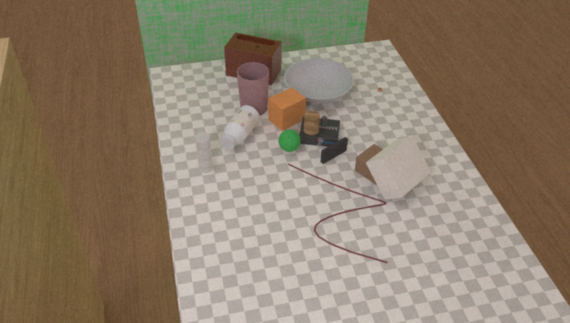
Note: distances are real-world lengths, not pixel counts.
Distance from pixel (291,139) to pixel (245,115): 0.107 meters
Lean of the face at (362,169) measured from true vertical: 0°
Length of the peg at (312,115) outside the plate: 0.036 meters
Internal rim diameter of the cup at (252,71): 0.060 meters
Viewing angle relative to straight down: 47°
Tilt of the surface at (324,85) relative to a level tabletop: 0°
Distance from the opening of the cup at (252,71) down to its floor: 0.088 meters
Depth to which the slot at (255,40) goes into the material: 0.010 meters
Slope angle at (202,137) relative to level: 1°
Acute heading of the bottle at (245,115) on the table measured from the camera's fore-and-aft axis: 23°
